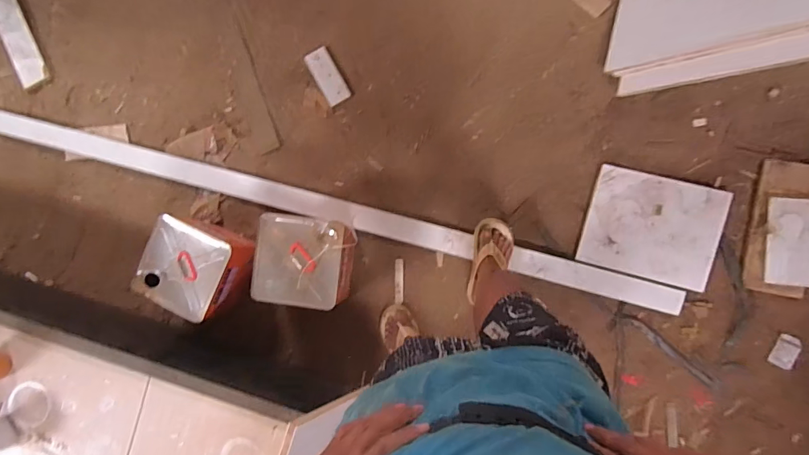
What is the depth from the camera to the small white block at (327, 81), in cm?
139.1
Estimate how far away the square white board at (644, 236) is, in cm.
125.7
